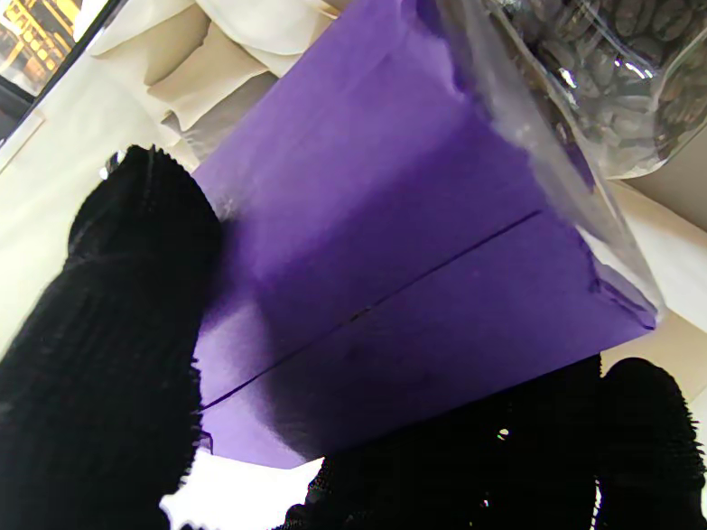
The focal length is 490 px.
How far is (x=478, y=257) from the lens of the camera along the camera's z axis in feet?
0.254

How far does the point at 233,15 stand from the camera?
0.952m

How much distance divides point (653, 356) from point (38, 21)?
370.1cm

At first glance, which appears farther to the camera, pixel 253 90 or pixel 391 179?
pixel 253 90

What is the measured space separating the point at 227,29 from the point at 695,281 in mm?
887

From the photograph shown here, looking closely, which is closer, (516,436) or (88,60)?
(516,436)

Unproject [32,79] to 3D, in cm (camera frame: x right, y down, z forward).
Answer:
(-206.0, -118.1, 325.6)

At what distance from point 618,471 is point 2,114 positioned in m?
3.989

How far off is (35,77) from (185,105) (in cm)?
300.8

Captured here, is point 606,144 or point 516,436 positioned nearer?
point 516,436

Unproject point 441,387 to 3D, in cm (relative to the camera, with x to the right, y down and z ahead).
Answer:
(1.8, 2.5, 10.0)

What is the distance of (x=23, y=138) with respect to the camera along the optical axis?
3.184 feet

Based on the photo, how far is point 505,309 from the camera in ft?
0.277

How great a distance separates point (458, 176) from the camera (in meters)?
0.069

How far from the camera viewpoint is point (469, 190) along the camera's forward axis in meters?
0.070

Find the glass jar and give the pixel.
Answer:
[626,43]

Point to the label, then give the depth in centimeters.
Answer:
[401, 260], 7.9 centimeters

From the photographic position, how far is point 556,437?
11.1cm

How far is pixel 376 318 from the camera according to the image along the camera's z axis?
0.088 meters
